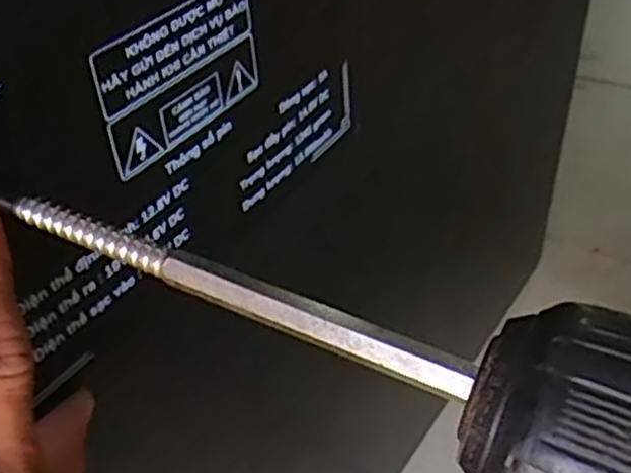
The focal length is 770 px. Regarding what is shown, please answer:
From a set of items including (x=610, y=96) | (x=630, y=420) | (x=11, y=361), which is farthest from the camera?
(x=610, y=96)

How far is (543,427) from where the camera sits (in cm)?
11.1

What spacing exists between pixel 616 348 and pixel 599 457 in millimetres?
16

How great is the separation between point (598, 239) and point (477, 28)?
32.1 cm

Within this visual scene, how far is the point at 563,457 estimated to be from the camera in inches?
4.32

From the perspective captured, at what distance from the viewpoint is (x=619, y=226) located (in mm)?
930

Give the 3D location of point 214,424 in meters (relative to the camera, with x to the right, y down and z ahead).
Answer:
(-0.088, 0.164, 0.668)

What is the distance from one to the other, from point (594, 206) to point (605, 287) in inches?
3.91

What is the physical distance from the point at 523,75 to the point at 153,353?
0.436 m

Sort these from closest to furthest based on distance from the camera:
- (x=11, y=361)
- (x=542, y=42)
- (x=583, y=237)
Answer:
(x=11, y=361)
(x=542, y=42)
(x=583, y=237)

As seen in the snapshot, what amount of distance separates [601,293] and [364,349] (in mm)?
878

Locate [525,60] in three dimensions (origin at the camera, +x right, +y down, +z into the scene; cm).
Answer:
(19.9, -16.8, 74.3)

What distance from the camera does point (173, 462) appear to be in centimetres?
66.2

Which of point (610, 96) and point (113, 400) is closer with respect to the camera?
point (113, 400)

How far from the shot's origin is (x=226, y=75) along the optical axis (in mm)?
281

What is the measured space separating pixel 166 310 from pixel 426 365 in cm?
55.2

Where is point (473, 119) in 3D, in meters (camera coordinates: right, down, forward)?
(0.160, -0.119, 0.788)

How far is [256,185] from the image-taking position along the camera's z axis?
1.042 feet

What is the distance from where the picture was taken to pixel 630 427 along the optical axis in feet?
0.353

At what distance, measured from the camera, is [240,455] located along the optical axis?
0.670 meters

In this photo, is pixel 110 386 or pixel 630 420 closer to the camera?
pixel 630 420

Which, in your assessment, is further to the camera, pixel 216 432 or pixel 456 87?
pixel 456 87

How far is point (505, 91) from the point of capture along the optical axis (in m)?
0.770
